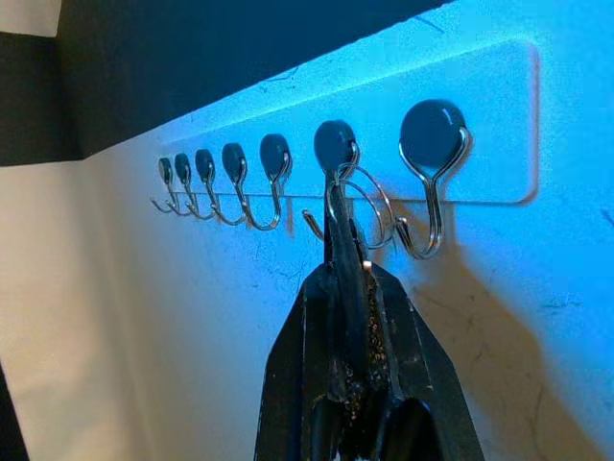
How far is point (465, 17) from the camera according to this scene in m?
0.10

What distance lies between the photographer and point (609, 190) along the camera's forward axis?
0.270 ft

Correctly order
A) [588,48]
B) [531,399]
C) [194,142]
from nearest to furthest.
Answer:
[588,48] → [531,399] → [194,142]

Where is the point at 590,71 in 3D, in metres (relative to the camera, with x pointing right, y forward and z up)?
(0.058, 0.080, 0.032)

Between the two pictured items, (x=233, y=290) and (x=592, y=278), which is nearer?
(x=592, y=278)

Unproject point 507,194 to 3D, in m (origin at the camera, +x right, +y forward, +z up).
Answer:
(0.050, 0.097, 0.008)

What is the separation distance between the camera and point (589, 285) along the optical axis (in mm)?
89

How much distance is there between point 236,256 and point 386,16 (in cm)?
17.0

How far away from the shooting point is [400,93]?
114mm

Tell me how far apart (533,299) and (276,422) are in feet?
0.24

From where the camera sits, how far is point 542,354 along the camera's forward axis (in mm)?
101

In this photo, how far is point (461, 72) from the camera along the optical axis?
0.323 ft

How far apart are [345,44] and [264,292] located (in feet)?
0.47

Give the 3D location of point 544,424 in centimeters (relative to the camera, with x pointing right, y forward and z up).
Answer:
(6.4, 10.5, -5.4)

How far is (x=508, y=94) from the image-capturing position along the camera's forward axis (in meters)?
0.09

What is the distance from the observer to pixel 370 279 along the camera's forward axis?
0.08 meters

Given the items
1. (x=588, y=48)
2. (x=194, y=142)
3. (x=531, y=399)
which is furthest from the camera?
(x=194, y=142)

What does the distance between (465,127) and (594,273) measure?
0.04 meters

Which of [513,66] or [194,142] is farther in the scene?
[194,142]

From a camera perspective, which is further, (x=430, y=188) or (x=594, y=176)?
(x=430, y=188)

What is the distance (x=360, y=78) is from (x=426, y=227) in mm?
53

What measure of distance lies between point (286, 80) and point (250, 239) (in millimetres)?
95

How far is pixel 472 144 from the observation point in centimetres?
10.0
